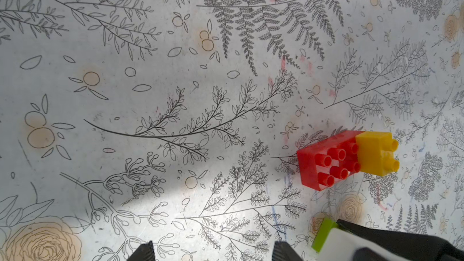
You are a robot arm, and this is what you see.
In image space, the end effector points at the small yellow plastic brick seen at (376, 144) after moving up.
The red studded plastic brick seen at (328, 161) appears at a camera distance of 16 centimeters.
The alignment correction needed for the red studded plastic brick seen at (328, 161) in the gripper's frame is 10 centimeters to the right and 0 centimeters up.
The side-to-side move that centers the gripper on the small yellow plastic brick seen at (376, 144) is 13 centimeters to the right.
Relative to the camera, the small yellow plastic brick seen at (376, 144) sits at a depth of 16 centimeters.
